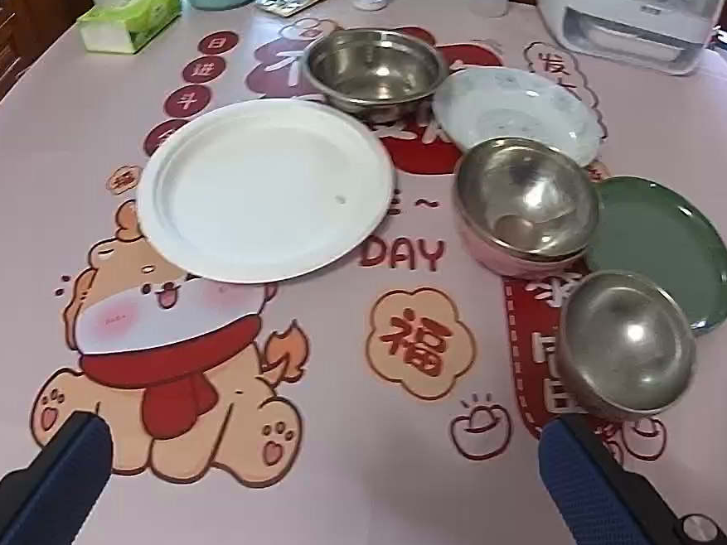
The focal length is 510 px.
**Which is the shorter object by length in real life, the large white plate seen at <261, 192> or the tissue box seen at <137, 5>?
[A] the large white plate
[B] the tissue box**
[B]

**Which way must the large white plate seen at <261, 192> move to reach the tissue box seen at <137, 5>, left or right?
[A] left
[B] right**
[A]

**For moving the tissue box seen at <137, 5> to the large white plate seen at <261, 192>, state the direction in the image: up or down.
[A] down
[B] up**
[A]

